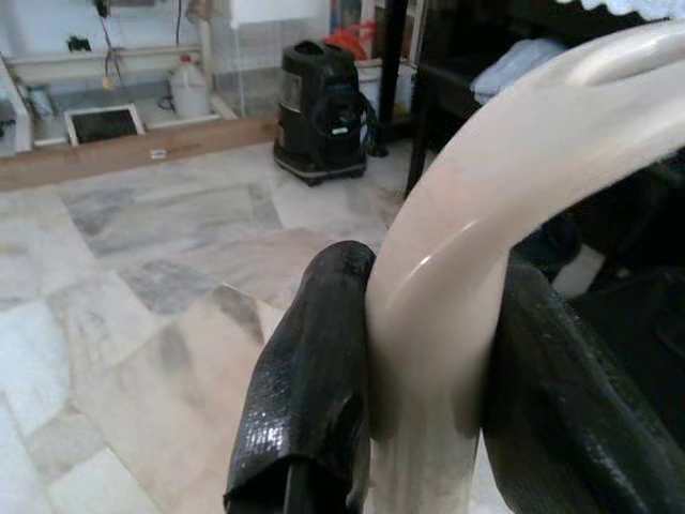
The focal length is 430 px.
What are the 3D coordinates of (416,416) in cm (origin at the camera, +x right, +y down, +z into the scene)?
(1.2, 2.7, 7.1)

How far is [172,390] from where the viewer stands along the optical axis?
35.13 inches

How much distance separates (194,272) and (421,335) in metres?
1.172

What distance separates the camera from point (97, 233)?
1.265 m

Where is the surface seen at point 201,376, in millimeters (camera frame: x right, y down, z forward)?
(-300, 266, 918)

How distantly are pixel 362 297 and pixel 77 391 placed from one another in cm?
101.7

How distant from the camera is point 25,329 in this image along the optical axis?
0.990 m

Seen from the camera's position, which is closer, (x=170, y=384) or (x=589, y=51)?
(x=589, y=51)

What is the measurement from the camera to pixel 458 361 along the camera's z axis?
0.064 meters

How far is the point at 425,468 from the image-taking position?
0.079m

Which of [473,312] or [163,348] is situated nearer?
[473,312]

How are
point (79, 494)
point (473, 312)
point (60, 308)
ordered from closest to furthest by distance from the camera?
point (473, 312) → point (79, 494) → point (60, 308)

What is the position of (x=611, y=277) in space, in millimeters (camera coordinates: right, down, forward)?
(642, 64, 1033)

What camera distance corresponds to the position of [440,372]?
6.4 cm

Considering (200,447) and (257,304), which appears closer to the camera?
(200,447)

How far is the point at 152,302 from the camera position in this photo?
3.514ft

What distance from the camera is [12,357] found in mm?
933

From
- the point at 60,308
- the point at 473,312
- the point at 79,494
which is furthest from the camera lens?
the point at 60,308

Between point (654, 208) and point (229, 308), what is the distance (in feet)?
3.137

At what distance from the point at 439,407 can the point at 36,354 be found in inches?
44.26

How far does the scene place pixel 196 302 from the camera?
1.078 metres

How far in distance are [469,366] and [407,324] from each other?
1.3cm

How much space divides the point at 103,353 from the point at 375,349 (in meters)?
1.050
